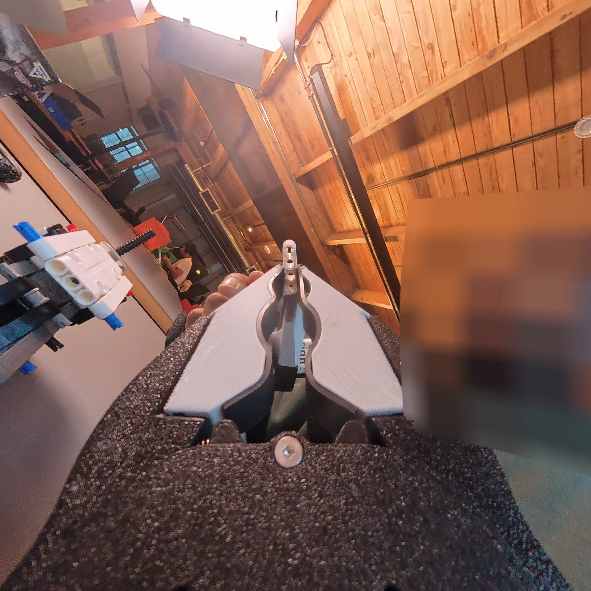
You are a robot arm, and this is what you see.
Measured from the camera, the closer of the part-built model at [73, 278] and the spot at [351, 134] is the part-built model at [73, 278].
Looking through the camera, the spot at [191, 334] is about 0.09 meters away.
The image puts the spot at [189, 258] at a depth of 3.80 meters.
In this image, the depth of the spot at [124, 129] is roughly 4.79 meters.
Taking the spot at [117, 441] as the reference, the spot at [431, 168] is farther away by 2.57 meters.
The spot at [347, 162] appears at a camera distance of 2.87 meters.
